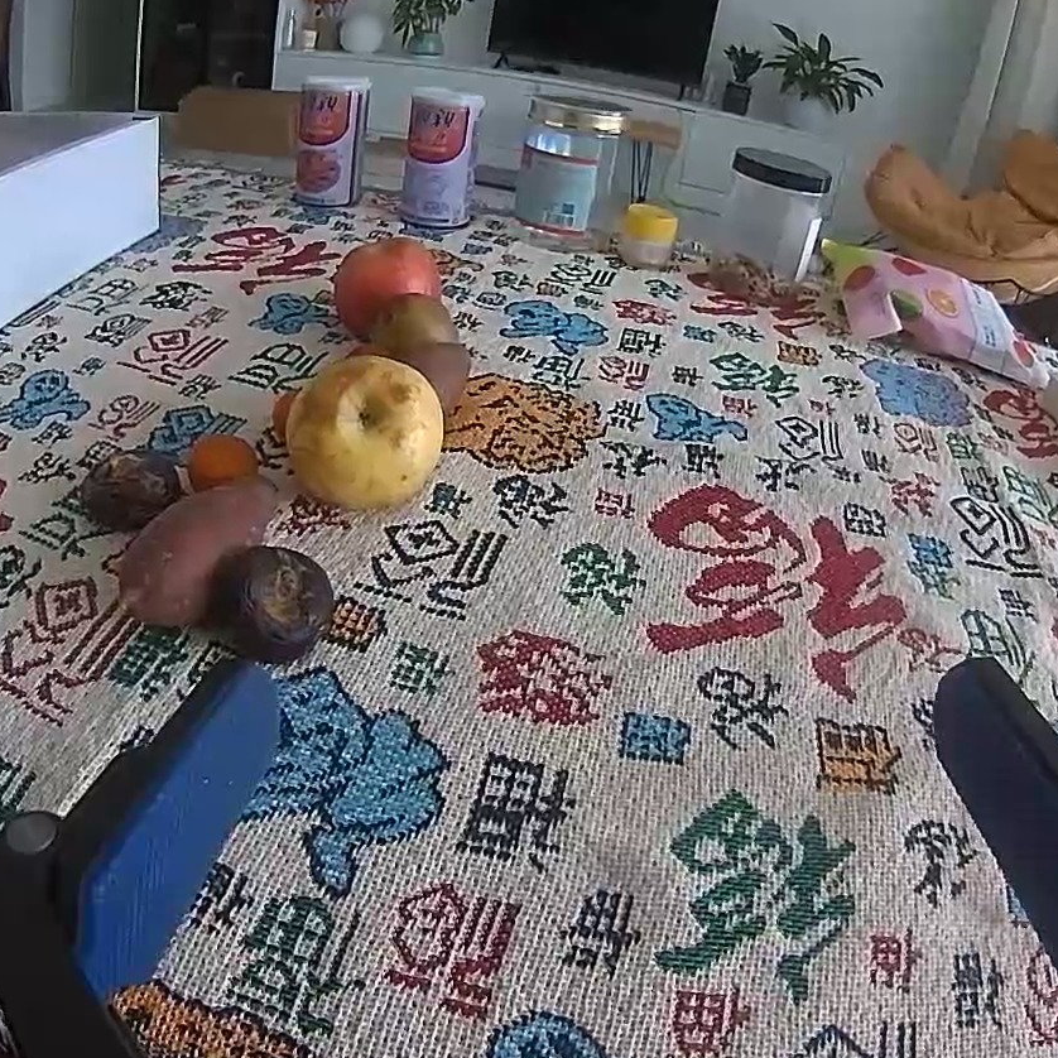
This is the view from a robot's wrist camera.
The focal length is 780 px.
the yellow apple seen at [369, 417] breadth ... 6.4 centimeters
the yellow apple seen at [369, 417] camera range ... 30.2 centimeters
